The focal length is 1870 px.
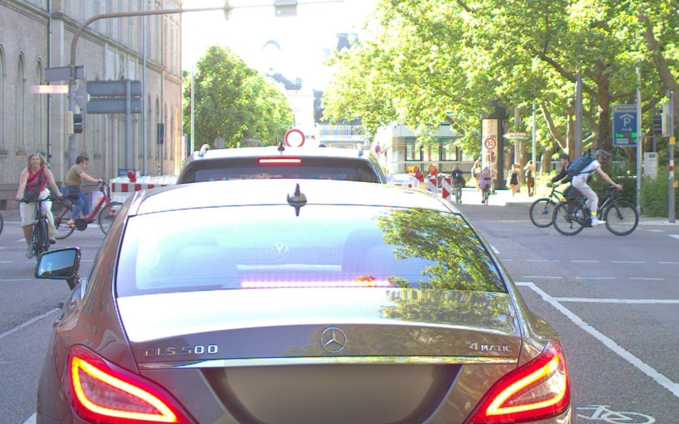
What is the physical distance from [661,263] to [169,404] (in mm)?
22901

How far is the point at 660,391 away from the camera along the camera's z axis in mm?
12459

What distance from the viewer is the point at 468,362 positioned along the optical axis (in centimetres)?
573

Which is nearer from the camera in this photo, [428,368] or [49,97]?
[428,368]

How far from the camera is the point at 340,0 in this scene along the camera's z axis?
47732 mm

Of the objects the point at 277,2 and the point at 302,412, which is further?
the point at 277,2

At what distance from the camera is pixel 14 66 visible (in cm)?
4976

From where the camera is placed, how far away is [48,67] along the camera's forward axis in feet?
177

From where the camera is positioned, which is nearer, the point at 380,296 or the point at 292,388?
the point at 292,388

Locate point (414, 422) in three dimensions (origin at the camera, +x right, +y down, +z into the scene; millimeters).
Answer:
(231, 640, 5726)

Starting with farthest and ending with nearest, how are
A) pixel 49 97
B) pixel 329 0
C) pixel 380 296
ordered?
pixel 49 97
pixel 329 0
pixel 380 296

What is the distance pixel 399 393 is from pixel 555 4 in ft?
200

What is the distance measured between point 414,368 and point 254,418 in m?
0.55

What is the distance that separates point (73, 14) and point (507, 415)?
5205 cm

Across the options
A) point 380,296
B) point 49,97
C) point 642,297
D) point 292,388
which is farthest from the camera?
point 49,97

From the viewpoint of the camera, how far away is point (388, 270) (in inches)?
263

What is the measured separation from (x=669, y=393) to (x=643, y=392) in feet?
0.56

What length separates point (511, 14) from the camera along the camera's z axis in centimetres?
6776

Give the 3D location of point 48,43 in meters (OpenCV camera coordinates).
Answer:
(-8.37, -4.82, 53.75)

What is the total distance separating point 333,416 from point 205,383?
40 cm

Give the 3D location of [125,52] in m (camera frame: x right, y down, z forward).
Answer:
(-7.82, -5.81, 68.38)

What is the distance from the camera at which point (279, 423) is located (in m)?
5.73

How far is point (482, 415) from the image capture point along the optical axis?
572 cm
